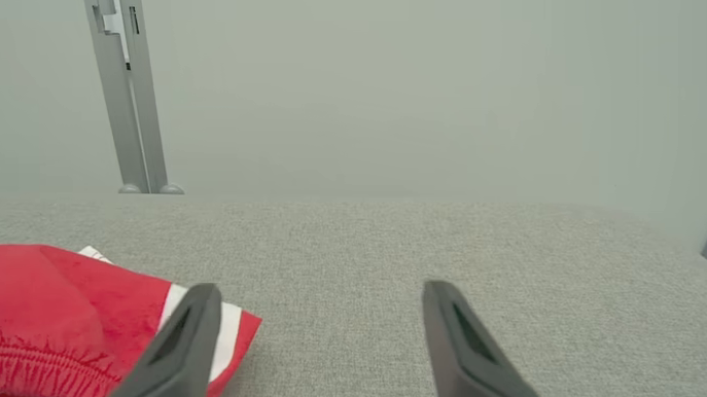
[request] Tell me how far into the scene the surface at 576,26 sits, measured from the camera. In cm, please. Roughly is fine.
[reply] 77 centimeters, roughly.
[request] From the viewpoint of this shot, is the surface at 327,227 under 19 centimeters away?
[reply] No
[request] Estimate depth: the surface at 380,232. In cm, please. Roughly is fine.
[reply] Around 41 centimeters.
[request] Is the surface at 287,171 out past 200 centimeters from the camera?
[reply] No
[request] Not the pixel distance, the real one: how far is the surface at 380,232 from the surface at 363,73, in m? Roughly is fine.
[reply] Looks like 0.41 meters.
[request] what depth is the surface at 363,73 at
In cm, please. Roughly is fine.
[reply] Its depth is about 77 centimeters.
